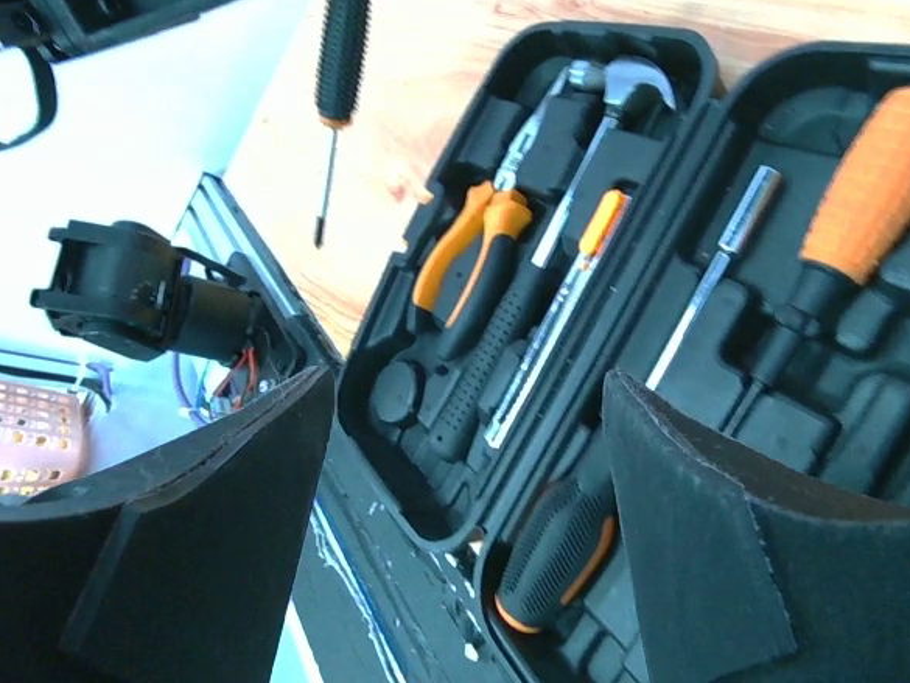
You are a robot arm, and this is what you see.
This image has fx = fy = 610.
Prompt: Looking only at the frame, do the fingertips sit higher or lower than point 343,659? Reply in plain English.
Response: In the frame, the fingertips appear higher than point 343,659.

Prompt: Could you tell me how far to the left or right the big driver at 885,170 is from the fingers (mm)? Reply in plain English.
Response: For the fingers to line up with the big driver at 885,170, the hand should shift 128 mm right.

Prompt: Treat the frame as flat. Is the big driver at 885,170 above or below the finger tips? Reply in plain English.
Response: The big driver at 885,170 appears above the finger tips in the frame.

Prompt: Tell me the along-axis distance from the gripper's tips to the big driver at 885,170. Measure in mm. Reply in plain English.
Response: The axial distance from the jaws to the big driver at 885,170 is 70 mm.

